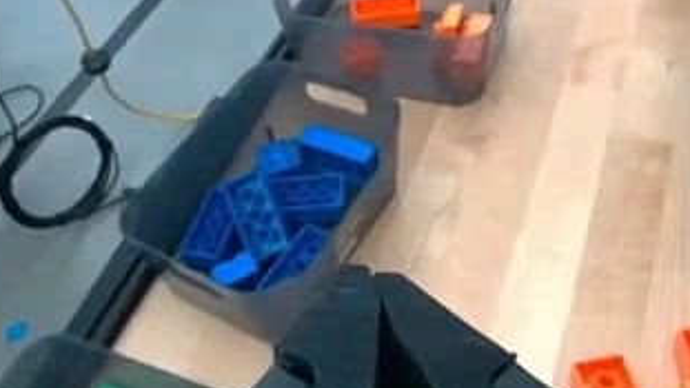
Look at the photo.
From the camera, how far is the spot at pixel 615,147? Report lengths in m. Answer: Around 0.590 meters.
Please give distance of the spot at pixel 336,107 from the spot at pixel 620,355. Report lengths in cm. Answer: Around 28.2 centimeters.
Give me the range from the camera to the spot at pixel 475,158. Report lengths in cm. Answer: Around 59.9 centimeters.
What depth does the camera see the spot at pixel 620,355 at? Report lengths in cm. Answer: Around 47.6 centimeters.
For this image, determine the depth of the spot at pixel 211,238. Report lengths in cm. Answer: Around 54.0 centimeters.
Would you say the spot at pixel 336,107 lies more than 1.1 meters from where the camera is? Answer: No.
